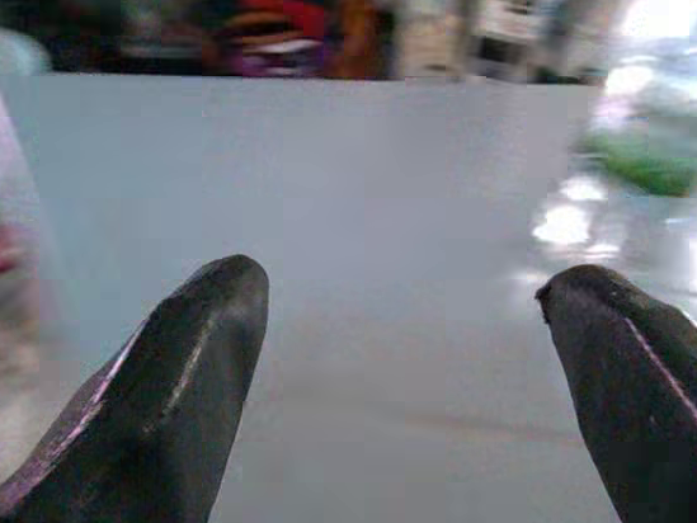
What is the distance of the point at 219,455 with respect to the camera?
0.259 feet

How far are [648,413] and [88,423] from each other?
70 millimetres

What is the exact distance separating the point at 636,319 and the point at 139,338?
0.230 feet

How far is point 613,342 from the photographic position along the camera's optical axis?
0.076 m

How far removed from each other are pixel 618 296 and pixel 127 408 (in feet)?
0.233

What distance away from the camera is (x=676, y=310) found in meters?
0.073

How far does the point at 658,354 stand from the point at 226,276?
2.61 inches

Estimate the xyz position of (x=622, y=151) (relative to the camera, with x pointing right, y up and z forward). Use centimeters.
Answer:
(13.2, 5.3, 24.2)

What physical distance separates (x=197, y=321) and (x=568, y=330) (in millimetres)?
64

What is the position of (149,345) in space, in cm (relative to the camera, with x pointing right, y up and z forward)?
(-2.6, -1.1, 6.8)

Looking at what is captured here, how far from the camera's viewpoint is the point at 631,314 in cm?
7.4

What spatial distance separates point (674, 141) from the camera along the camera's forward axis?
0.225 metres

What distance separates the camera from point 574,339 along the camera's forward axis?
0.090 metres

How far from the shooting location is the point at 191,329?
71mm

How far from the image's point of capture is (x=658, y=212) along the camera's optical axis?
0.249m

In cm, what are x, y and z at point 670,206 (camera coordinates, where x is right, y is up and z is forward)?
(15.8, 2.7, 24.5)

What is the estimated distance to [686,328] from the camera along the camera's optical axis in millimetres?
68
